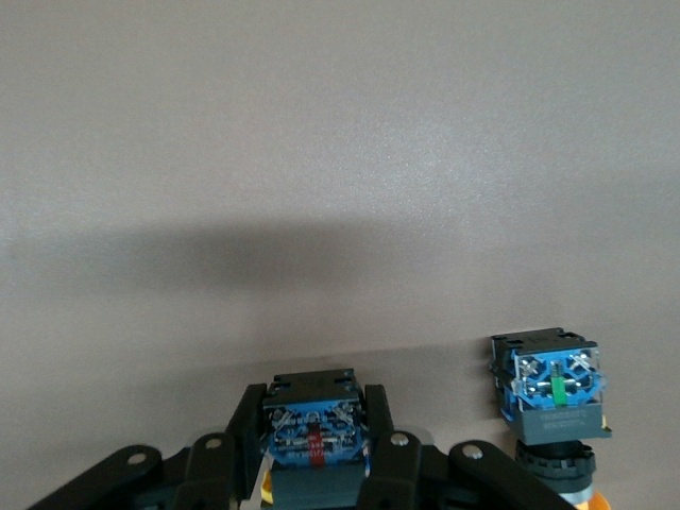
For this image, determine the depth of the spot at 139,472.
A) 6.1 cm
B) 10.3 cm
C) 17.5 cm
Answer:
B) 10.3 cm
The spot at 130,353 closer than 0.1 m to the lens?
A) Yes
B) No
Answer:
B) No
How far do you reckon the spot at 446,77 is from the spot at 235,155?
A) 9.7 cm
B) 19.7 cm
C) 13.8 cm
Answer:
A) 9.7 cm
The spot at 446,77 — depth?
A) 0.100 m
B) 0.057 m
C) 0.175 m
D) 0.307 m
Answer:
C) 0.175 m
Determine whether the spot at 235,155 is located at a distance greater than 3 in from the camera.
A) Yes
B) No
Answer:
A) Yes
